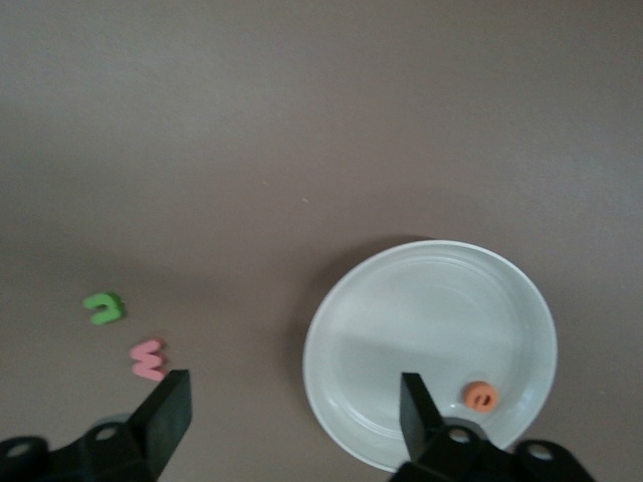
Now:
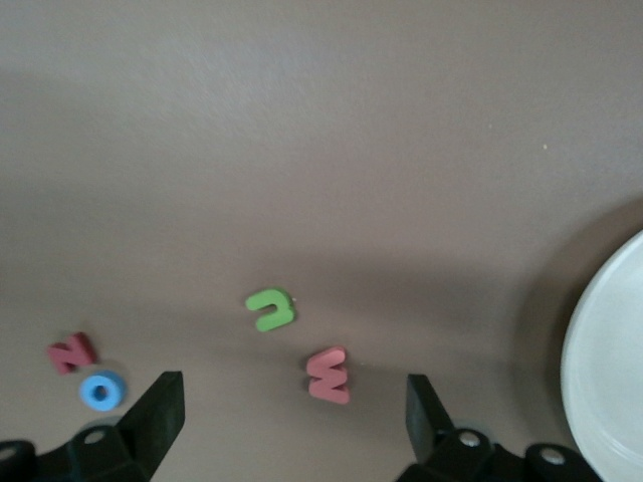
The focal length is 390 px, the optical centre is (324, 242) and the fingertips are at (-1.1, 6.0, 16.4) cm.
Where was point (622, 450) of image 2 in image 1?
[365, 421]
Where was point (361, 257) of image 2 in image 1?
[173, 272]
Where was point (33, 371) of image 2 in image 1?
out of view
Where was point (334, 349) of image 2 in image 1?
[152, 340]
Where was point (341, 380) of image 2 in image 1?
[156, 363]
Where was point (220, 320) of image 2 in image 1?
[64, 315]
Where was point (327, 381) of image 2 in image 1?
[146, 364]
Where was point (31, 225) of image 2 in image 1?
out of view
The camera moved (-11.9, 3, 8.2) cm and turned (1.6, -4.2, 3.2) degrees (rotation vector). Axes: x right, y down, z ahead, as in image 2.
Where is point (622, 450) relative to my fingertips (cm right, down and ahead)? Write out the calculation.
Match in image 1: (365, 421)
Lens distortion: small
With the camera's turn undone = (365, 421) rotated by (-1.6, 4.2, -3.2) degrees = (405, 433)
Disparity in x = 405 - 622 = -217 px
Pixels from centre = 405 - 324 = 81 px
Depth = (focal length * move right - pixels from centre * move ahead) / disparity = (390 * (-11.9) - 81 * 8.2) / (-217) = (-4641 - 664.2) / (-217) = -5305.2 / (-217) = 24.4 cm
Right of the camera: about 18.8 cm
Down from the camera: about 13.1 cm
From the fingertips = (right, down, depth) - fingertips = (18.8, 13.1, 24.4) - (-1.1, 6.0, 16.4) = (19.9, 7.1, 8.0) cm
Would the fingertips close on that exact spot? no
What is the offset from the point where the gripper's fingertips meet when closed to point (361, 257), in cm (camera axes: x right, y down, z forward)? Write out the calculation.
Match in image 1: (173, 272)
Lens distortion: small
With the camera's turn undone = (173, 272) rotated by (-1.6, 4.2, -3.2) degrees = (207, 290)
Disparity in x = 207 - 361 = -154 px
Pixels from centre = 207 - 324 = -117 px
Depth = (focal length * move right - pixels from centre * move ahead) / disparity = (390 * (-11.9) - (-117) * 8.2) / (-154) = (-4641 - (-959.4)) / (-154) = -3681.6 / (-154) = 23.9 cm
Right of the camera = (x - centre x) * depth / focal length = (361 - 324) * 23.9 / 390 = 2.3 cm
Down from the camera = (y - centre y) * depth / focal length = (257 - 242) * 23.9 / 390 = 0.9 cm
From the fingertips = (right, down, depth) - fingertips = (2.3, 0.9, 23.9) - (-1.1, 6.0, 16.4) = (3.4, -5.1, 7.5) cm
Would the fingertips close on that exact spot? no
